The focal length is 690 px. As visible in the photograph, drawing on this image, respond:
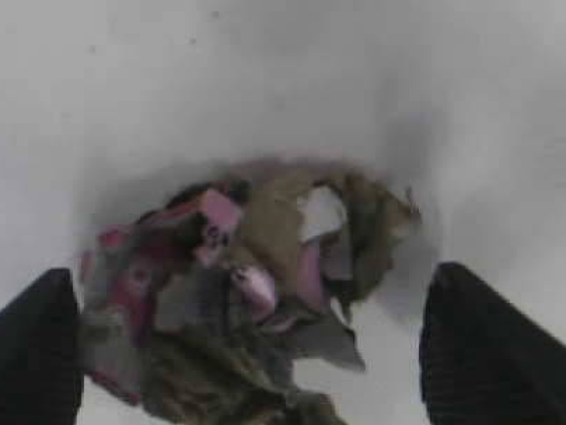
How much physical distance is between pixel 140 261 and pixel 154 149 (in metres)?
0.02

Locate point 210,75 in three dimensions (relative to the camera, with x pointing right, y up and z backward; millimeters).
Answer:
(-11, 21, -105)

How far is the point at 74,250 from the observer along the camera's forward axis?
4.77 inches

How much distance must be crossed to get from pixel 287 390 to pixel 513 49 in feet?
0.20

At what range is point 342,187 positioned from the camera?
10.7 cm

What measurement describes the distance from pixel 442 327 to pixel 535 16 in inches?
1.96

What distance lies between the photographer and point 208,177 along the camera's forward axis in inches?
4.51

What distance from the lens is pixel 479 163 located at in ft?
0.38

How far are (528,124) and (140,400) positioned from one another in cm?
7.4

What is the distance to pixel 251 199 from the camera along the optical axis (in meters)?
0.10

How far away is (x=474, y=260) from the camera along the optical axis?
4.90 inches

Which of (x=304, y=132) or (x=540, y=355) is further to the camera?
(x=304, y=132)

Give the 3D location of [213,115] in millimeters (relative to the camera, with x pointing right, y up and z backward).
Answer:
(-11, 15, -108)

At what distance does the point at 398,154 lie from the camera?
4.45 inches

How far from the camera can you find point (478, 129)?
111 millimetres

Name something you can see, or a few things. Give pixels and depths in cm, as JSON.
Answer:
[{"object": "crumpled paper ball", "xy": [238, 309], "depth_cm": 10.8}]
